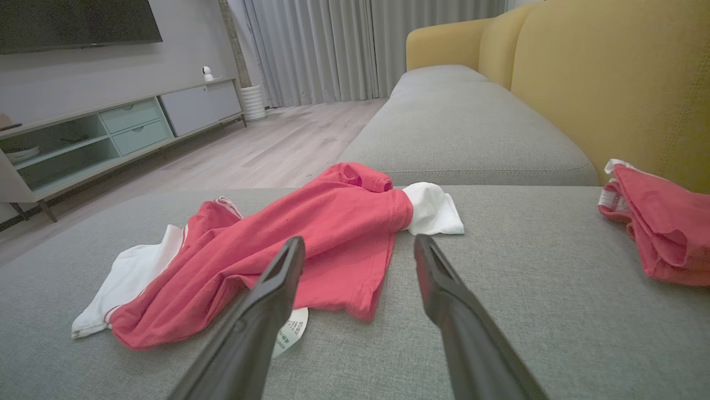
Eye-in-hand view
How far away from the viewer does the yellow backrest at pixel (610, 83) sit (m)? 0.52m
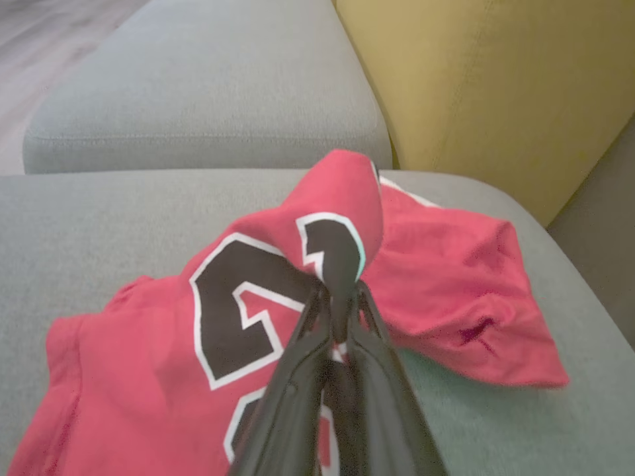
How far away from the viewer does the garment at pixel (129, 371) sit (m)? 0.16m
